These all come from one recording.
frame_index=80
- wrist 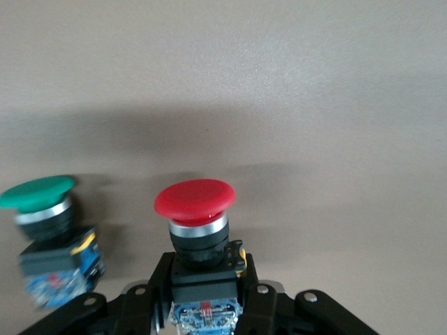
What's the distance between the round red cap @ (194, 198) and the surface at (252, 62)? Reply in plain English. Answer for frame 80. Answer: That's roughly 0.095 m.
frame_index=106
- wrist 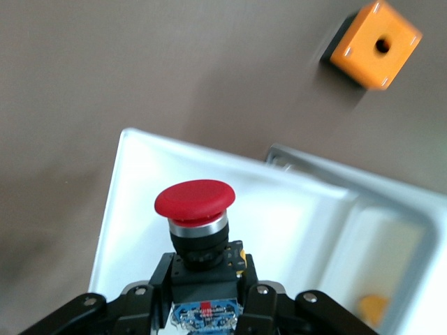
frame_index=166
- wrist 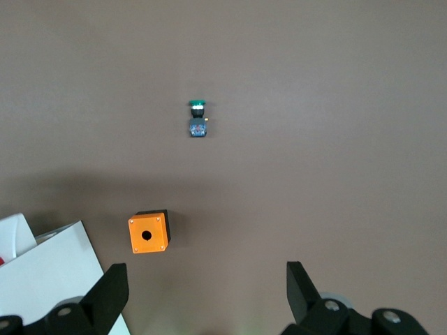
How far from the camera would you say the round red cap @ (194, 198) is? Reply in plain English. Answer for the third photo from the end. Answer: Around 0.130 m.
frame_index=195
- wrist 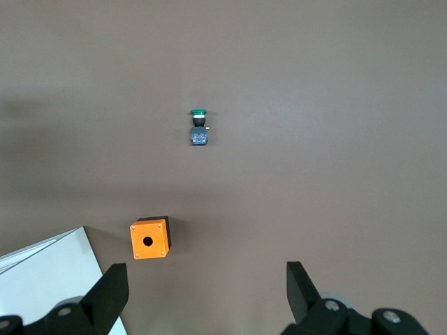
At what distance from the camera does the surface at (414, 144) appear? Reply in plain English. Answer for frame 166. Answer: Somewhere near 0.609 m.
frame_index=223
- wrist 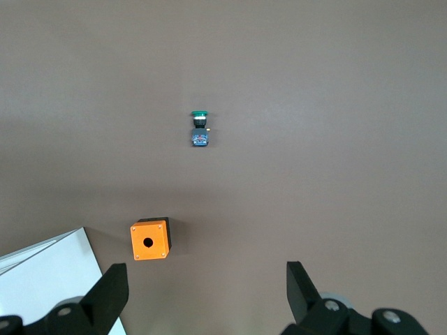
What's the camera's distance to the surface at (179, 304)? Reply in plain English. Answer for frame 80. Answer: I'd estimate 0.131 m.
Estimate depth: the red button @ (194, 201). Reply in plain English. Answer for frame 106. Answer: 0.126 m or so.
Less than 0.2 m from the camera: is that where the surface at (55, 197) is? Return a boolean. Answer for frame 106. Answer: false
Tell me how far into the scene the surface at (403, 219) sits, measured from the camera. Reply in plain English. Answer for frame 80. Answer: About 0.197 m.
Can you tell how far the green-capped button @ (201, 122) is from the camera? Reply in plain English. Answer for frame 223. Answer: It's 0.611 m away.
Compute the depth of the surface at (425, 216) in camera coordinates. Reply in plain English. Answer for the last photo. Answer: Somewhere near 0.640 m.
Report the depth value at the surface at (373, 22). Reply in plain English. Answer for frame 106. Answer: It's about 0.324 m away.
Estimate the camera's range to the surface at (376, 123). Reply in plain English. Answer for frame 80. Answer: It's about 0.180 m away.
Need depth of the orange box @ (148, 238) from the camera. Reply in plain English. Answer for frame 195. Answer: 0.609 m.
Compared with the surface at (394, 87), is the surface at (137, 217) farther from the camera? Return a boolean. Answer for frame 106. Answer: false
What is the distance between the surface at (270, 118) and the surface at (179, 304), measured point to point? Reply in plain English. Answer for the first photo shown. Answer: Just about 0.121 m.
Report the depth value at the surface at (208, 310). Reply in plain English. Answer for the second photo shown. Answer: 0.131 m or so.
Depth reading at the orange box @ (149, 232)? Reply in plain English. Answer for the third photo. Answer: About 0.598 m from the camera.
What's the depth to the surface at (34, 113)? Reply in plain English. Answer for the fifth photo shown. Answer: Maybe 0.641 m.
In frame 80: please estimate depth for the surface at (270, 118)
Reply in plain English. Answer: Close to 0.177 m.
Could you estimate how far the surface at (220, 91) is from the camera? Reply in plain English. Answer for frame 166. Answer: Depth: 0.608 m.
